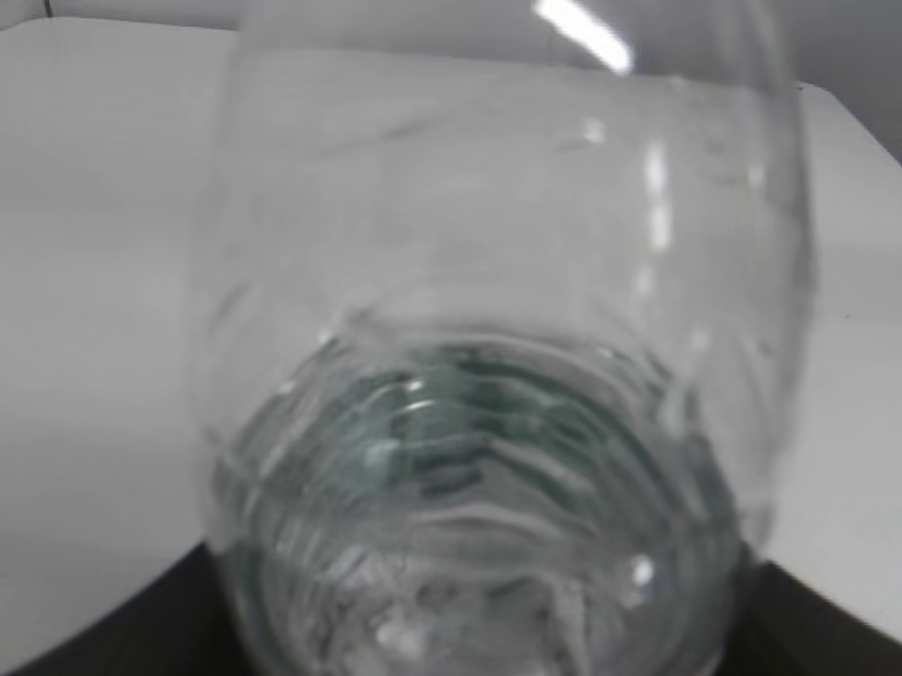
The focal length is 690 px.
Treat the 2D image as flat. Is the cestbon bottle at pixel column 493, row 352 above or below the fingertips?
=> above
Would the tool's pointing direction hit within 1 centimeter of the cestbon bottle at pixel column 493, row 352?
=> no
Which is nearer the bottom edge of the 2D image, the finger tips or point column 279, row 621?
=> point column 279, row 621
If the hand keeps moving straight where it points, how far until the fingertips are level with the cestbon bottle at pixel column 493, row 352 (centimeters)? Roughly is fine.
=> 11 centimeters
